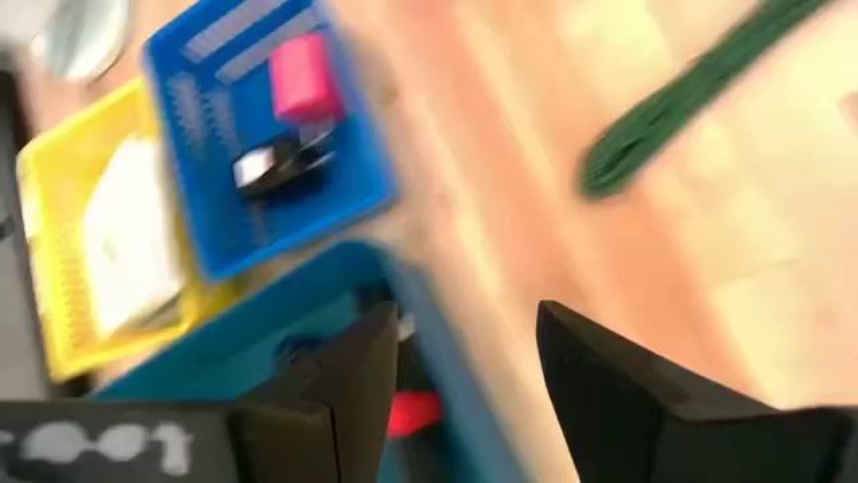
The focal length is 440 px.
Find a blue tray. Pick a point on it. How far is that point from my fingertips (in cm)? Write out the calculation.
Where the fingertips would meet: at (472, 322), depth ≈ 11.0 cm
Blue tray: at (209, 48), depth ≈ 26.4 cm
Forward = object depth - fingertip depth = 26.4 - 11.0 = 15.4 cm
Right of the fingertips ≈ -14.6 cm
Down from the fingertips ≈ -14.0 cm
Straight-line distance = sqrt(forward^2 + right^2 + down^2) = sqrt(15.4^2 + (-14.6)^2 + (-14.0)^2) = 25.4 cm
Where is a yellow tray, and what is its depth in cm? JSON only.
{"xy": [63, 158], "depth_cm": 28.6}
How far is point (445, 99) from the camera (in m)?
0.250
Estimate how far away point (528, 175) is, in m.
0.232
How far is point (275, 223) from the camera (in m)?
0.274
